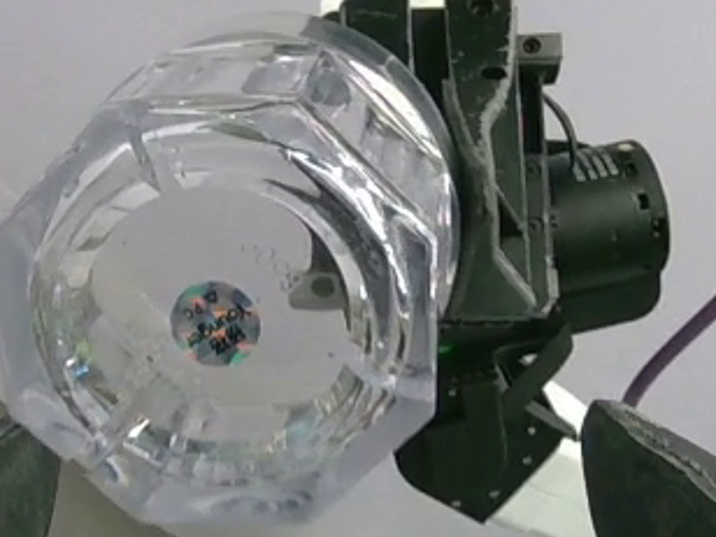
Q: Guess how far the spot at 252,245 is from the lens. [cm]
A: 11.0cm
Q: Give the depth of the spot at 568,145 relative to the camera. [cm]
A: 36.7cm
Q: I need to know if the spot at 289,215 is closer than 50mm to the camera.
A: no
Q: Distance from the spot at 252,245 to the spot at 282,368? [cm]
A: 1.7cm
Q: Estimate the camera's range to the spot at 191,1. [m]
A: 0.736m
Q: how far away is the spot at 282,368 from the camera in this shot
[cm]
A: 11.5cm
